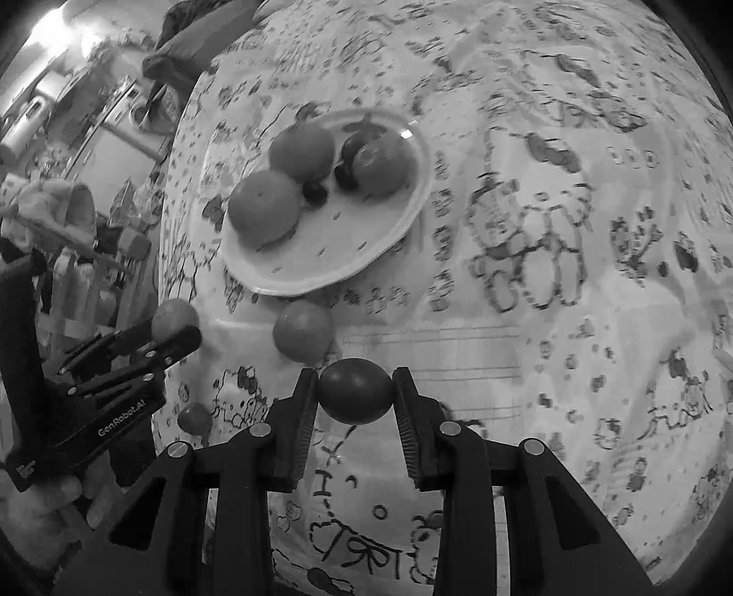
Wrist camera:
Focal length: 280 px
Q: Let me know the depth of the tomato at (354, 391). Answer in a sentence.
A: The camera is 4 in from the tomato at (354, 391).
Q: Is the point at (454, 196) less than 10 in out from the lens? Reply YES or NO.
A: YES
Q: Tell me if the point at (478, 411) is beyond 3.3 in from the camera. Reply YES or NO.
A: YES
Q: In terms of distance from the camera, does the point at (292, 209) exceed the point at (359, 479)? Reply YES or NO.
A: YES
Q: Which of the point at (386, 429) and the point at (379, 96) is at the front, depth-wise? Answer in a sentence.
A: The point at (386, 429) is the nearer one.
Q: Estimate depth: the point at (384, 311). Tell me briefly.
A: Somewhere near 7 in.
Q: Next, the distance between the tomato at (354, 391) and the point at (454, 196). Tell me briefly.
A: Around 6 in, point to point.
